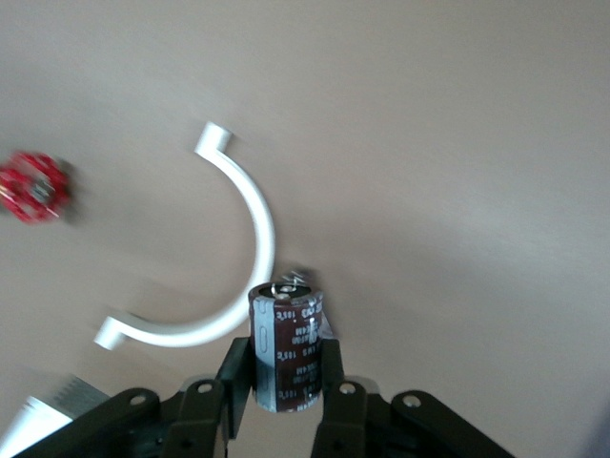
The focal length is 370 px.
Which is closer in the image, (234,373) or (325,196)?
(234,373)

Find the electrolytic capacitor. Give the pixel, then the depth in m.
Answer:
(286, 348), 0.140 m

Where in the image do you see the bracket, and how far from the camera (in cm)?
(266, 242), 28.4 cm

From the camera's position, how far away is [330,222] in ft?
1.003

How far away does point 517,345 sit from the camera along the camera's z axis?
1.082 ft

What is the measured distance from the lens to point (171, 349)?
32.0cm

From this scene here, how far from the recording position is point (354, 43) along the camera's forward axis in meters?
0.283

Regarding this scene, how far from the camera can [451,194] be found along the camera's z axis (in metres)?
0.305

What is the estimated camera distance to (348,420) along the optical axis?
9.9 cm

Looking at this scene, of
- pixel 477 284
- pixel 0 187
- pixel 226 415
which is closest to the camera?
pixel 226 415

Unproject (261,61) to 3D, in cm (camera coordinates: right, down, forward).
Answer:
(-3.6, -13.2, 28.3)

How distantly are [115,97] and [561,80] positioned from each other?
13.87 inches

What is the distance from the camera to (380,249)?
31.1cm

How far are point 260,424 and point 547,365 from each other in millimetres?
267

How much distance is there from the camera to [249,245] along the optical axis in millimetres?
307

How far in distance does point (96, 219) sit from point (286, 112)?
17.7 centimetres

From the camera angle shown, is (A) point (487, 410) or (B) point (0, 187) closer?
(B) point (0, 187)

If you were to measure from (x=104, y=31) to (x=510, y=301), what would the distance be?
1.299ft

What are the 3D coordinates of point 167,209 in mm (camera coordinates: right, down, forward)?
(-114, -19, 300)
